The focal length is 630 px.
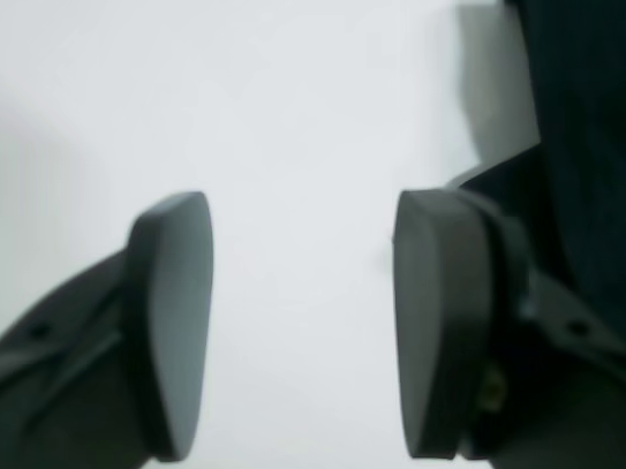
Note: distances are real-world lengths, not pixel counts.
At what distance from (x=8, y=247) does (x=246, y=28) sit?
135 mm

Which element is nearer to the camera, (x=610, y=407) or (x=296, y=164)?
(x=610, y=407)

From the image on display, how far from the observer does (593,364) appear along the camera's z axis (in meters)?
0.076

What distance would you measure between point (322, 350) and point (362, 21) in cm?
13.8

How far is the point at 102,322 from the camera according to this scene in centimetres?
8.7

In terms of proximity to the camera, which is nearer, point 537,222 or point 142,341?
point 142,341

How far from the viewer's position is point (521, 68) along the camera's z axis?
26.4 centimetres

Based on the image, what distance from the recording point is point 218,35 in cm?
26.8

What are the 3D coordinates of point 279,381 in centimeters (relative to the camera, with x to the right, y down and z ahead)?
(-1.4, 6.1, 25.6)

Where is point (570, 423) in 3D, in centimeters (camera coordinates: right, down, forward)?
(3.3, 2.5, 7.9)

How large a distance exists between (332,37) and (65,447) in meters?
0.220

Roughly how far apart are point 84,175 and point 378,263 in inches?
5.03

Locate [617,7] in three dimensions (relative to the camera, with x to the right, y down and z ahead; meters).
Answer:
(0.116, -0.086, 0.241)

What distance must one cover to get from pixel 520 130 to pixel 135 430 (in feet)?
0.704

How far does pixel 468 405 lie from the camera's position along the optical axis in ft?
0.300

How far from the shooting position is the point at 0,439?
0.070m

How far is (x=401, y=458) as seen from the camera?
25.3 cm

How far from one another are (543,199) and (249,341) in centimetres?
13.2

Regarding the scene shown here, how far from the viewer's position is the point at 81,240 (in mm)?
262

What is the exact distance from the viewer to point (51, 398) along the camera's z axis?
76 millimetres
